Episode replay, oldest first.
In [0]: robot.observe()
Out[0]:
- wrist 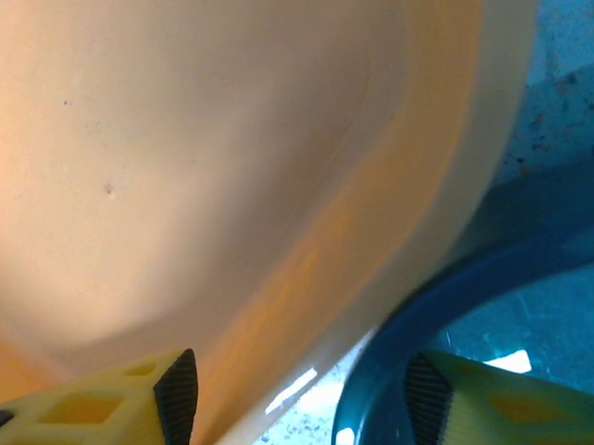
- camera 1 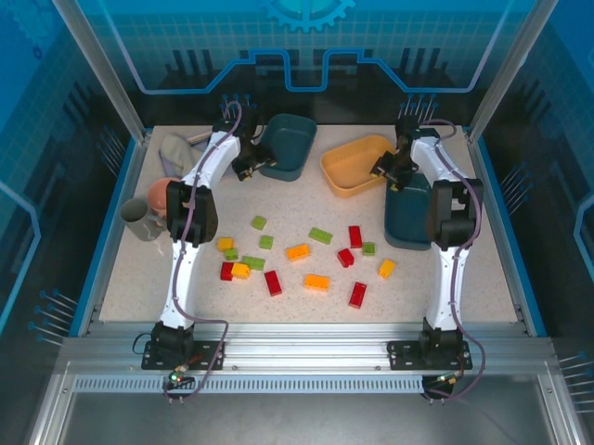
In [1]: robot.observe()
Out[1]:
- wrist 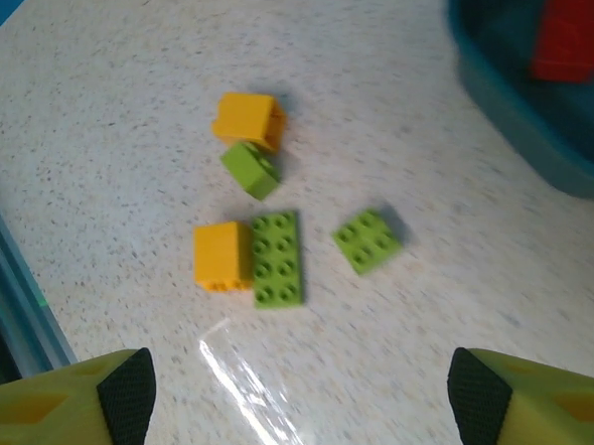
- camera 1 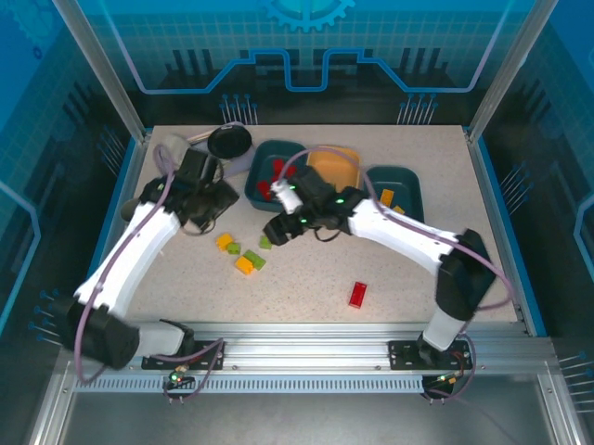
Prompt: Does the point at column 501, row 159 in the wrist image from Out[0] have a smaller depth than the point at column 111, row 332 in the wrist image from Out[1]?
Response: yes

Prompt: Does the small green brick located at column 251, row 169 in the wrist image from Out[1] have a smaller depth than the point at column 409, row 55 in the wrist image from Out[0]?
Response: no

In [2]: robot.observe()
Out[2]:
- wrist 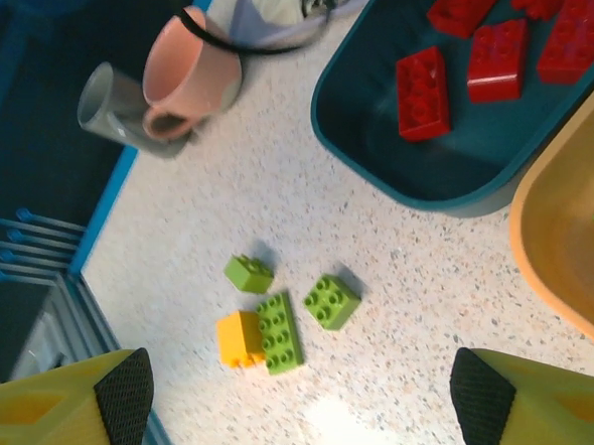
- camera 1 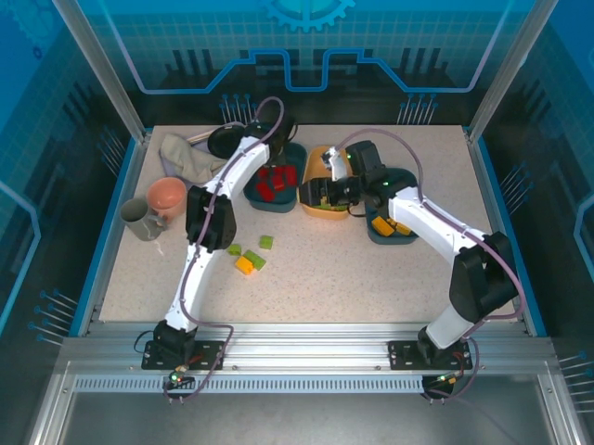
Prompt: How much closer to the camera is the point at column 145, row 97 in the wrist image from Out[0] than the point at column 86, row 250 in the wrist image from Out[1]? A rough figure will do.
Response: 191 mm

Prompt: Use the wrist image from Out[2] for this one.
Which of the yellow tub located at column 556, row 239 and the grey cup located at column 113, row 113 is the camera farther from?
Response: the grey cup

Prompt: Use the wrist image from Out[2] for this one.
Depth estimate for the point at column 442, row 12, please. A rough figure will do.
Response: 299 mm

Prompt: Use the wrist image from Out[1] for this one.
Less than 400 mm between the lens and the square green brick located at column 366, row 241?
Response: yes

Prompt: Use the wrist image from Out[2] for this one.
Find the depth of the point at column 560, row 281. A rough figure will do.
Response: 206 mm

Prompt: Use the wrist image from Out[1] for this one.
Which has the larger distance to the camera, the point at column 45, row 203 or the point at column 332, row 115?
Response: the point at column 45, row 203

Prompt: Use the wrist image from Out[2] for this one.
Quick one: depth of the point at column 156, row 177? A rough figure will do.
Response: 549 mm

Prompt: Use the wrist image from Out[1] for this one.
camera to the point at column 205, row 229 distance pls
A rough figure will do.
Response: 258 mm

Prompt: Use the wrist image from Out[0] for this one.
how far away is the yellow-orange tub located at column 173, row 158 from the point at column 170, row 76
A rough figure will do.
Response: 27 mm

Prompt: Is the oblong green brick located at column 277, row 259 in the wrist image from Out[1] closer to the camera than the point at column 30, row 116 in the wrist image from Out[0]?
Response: no

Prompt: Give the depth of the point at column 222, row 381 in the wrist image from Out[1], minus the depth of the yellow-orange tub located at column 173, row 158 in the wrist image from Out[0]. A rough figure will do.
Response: 133 mm

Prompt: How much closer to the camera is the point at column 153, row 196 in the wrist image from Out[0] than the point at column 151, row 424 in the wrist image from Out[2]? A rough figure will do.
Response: 285 mm

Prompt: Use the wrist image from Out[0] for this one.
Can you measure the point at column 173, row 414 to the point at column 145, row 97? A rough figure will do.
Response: 98 mm

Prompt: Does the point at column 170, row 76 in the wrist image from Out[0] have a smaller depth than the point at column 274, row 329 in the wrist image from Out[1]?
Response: yes

